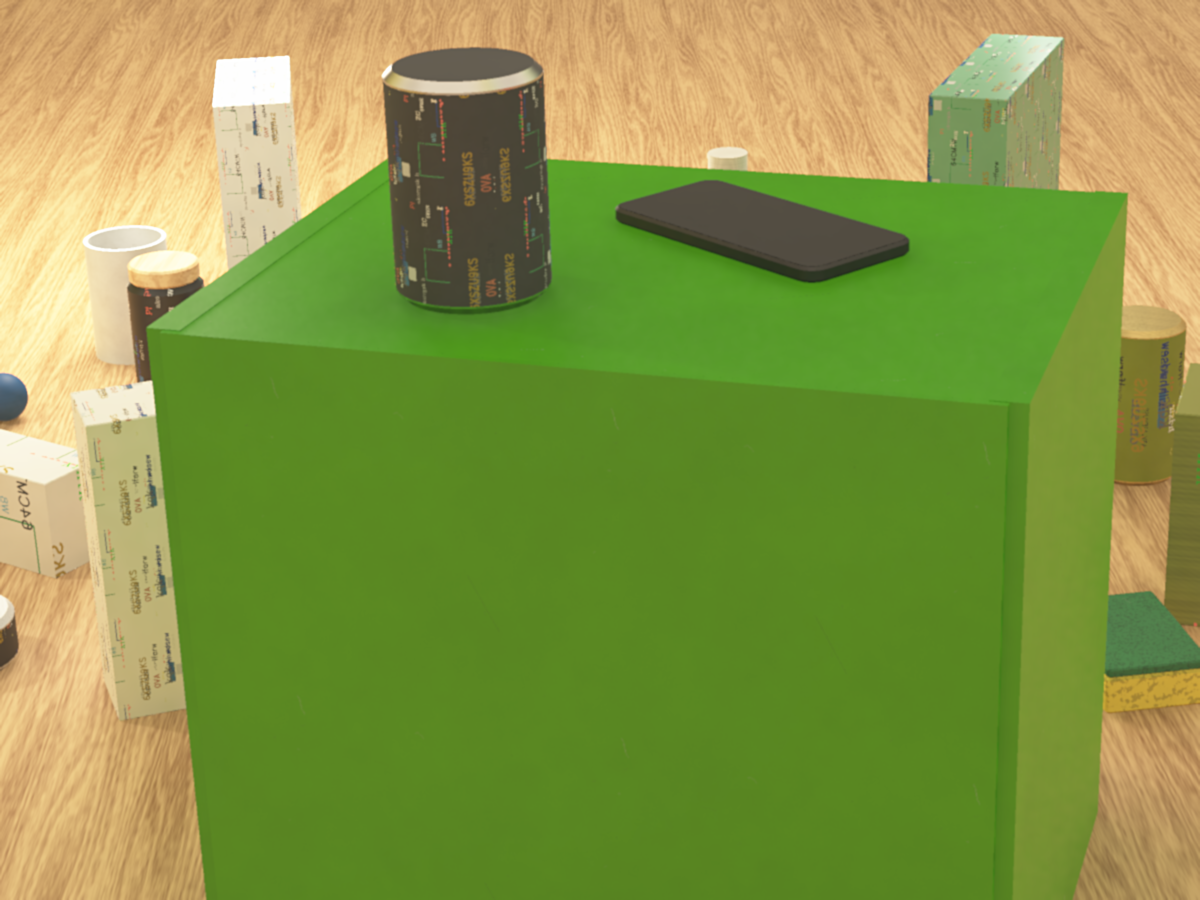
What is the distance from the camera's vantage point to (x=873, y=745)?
1.14 metres

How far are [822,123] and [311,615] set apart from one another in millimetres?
1760

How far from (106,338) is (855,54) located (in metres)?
1.27

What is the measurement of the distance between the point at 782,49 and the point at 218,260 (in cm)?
98.8

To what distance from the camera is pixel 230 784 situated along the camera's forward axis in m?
1.26

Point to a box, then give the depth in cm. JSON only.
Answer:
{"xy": [255, 152], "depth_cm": 218.9}

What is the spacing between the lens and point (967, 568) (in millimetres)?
1093

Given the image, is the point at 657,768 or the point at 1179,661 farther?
the point at 1179,661

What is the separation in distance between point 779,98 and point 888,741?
1917 mm

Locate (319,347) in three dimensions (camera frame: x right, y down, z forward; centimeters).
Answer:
(-12.6, -4.6, 115.3)

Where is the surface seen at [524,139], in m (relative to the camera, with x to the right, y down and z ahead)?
(-0.034, -0.141, 1.164)

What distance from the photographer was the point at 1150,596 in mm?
1657

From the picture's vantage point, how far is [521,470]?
3.752 feet

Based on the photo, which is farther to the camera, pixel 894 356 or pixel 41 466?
pixel 41 466

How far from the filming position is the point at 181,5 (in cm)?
354.1

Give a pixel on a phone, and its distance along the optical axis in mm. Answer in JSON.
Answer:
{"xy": [763, 230], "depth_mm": 1264}

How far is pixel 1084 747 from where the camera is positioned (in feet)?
4.51

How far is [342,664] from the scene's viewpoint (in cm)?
121.4

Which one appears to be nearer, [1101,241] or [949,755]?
[949,755]
